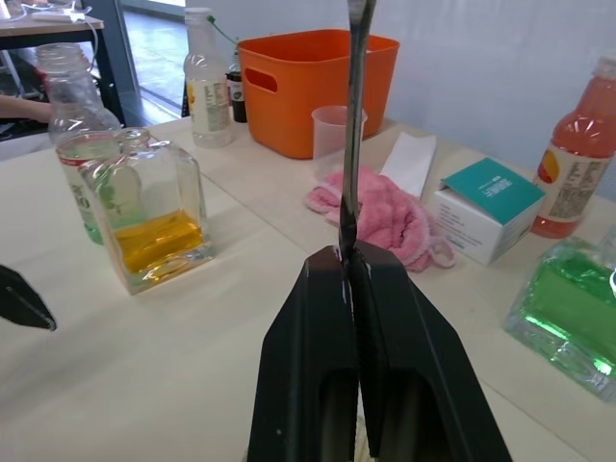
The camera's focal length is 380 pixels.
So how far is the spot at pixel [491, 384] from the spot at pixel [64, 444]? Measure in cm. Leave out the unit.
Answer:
30.5
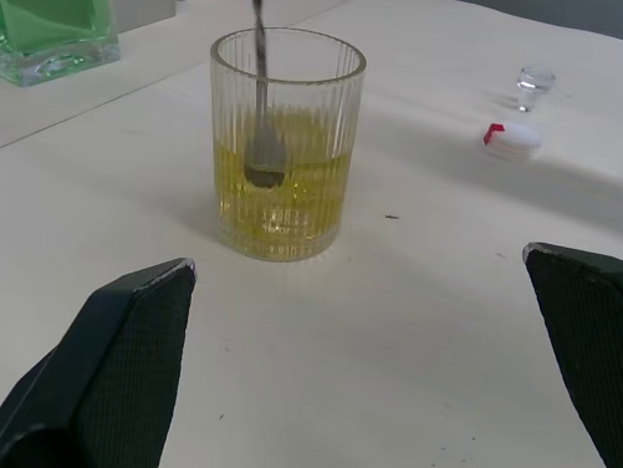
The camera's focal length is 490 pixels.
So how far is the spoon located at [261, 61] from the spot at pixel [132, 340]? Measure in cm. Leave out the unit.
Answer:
18.6
